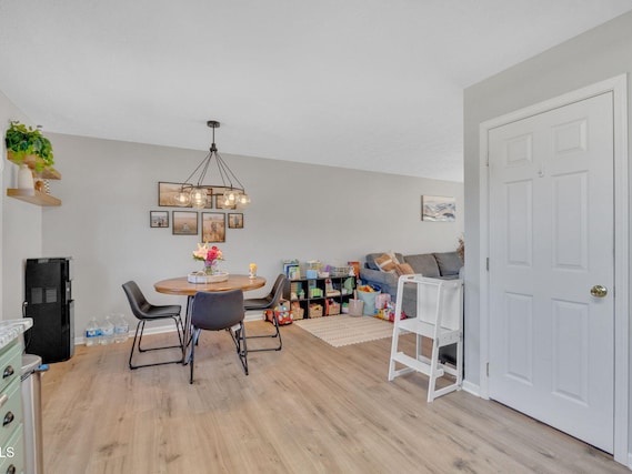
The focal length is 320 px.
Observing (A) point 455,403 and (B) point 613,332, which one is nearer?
(B) point 613,332

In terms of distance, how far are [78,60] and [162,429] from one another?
2.47 m

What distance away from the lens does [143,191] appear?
12.9 feet

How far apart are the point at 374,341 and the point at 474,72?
9.24 feet

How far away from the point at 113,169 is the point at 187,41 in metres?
2.47

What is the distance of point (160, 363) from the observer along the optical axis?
303 centimetres

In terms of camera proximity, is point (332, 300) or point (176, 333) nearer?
point (176, 333)

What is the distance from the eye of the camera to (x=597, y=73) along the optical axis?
1844mm

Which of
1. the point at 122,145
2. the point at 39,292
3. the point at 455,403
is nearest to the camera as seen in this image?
the point at 455,403

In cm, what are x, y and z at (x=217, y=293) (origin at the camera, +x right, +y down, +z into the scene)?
(-81, 46, 262)

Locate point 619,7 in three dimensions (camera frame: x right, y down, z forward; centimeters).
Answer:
(156, -118, 167)

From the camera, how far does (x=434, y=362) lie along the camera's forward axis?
2.38m

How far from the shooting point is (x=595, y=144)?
185 centimetres

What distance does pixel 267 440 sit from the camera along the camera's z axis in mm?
1916

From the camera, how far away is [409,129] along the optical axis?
3591 millimetres

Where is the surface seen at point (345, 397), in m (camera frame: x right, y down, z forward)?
(0.22, 1.21, 2.41)

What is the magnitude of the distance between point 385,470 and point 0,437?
1642 millimetres

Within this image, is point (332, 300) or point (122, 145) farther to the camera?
point (332, 300)

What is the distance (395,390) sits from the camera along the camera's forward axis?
8.31 ft

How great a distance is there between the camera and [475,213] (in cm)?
249

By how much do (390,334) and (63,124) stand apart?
14.1 feet

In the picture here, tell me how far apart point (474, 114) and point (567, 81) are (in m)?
0.61

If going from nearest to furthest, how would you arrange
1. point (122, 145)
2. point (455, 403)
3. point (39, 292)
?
1. point (455, 403)
2. point (39, 292)
3. point (122, 145)
